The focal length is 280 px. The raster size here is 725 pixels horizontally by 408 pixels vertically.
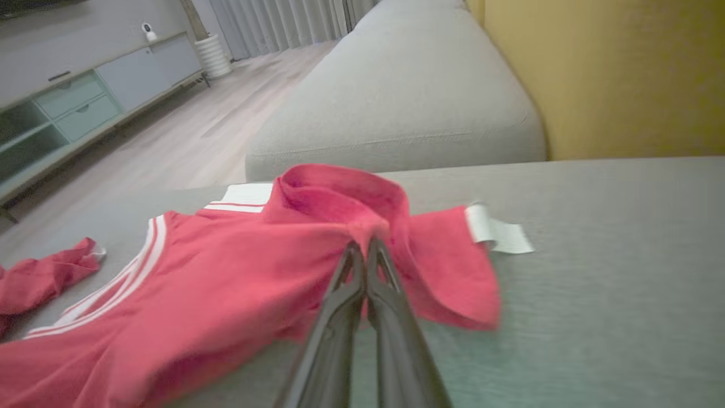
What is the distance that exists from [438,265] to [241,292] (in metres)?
0.114

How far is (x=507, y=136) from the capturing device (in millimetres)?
431

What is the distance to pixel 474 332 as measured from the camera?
161mm

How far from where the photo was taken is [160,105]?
8.598 feet

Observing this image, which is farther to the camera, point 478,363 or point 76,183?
point 76,183

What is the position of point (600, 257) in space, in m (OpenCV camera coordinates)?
(0.159, 0.020, 0.181)

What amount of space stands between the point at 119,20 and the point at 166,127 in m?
1.209

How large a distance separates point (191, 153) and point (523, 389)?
181.6 cm

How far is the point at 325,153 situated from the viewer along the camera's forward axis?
19.46 inches

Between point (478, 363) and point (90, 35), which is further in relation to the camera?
point (90, 35)

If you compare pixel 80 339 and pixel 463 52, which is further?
pixel 463 52

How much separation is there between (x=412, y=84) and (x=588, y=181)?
392 mm

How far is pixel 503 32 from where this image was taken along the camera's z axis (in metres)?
0.757

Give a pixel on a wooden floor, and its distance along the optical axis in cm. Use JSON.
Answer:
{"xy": [187, 136], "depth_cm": 177.3}

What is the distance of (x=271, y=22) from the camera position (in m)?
3.230

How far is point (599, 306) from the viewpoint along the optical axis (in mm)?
158

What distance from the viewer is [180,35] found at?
2.394m

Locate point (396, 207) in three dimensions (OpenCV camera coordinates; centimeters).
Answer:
(2.0, -1.2, 16.3)
